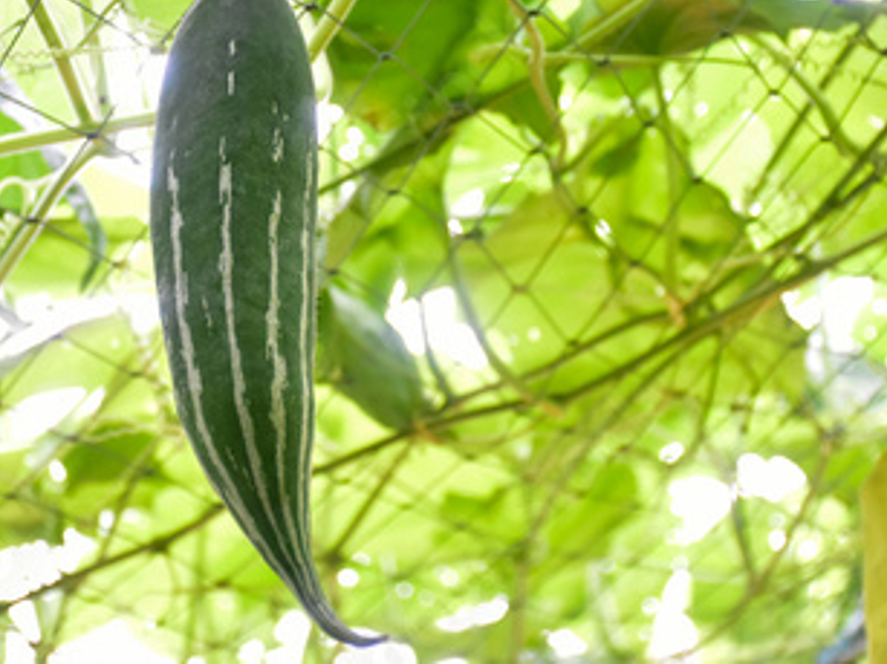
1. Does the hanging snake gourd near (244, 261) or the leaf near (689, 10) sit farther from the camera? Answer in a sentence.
The leaf is deeper.
